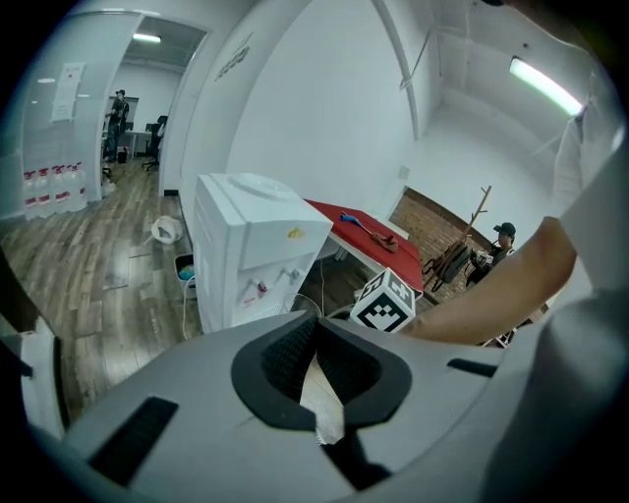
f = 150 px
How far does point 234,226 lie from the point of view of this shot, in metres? Maybe 0.201 m.
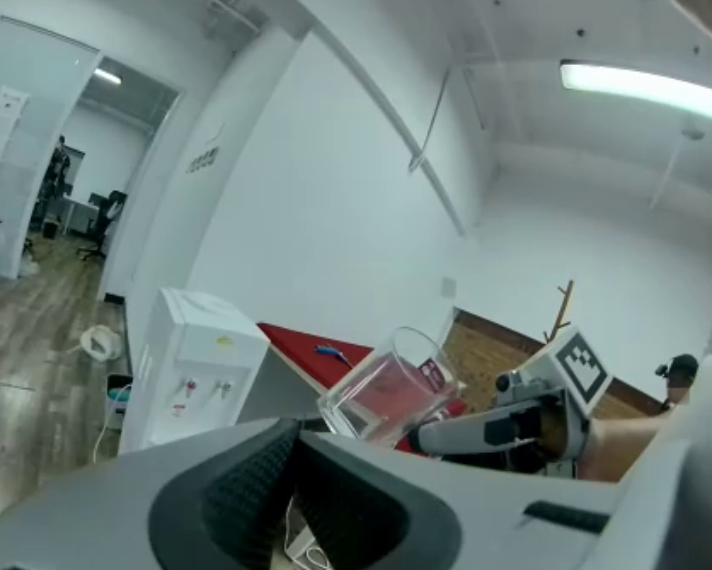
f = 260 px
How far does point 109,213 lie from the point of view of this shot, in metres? Maybe 2.450 m.
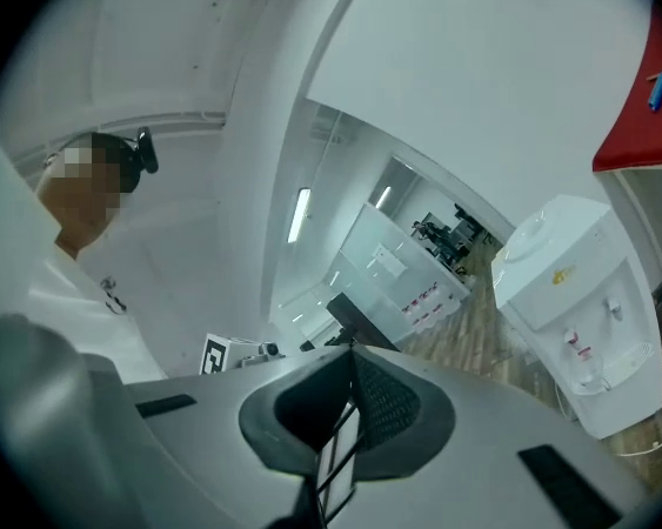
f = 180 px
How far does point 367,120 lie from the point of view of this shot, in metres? Maybe 0.699 m.
